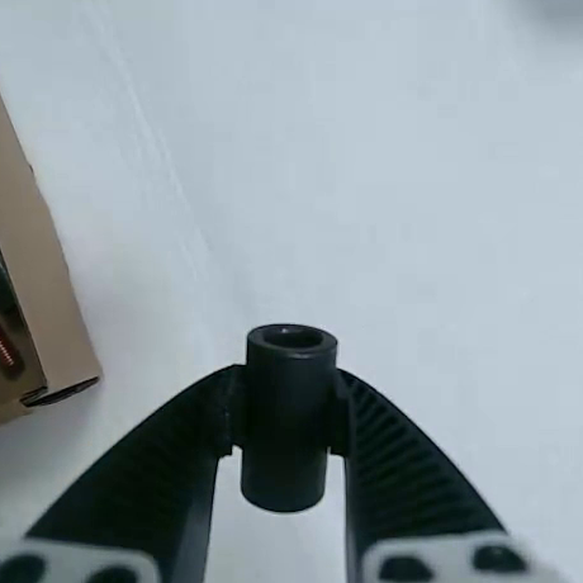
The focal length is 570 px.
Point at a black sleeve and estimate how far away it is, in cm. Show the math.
Position in the image: (288, 354)
Endpoints: (290, 512), (300, 324)
Size in pixels = √((300 − 290)² + (512 − 324)²) = 188 px
Actual size ≈ 4.4 cm
Depth = focal length × actual size ÷ size in pixels = 570 × 4.4 ÷ 188 = 13.3 cm
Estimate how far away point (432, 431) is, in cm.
24.9
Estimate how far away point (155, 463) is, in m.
0.100
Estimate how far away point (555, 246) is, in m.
0.247
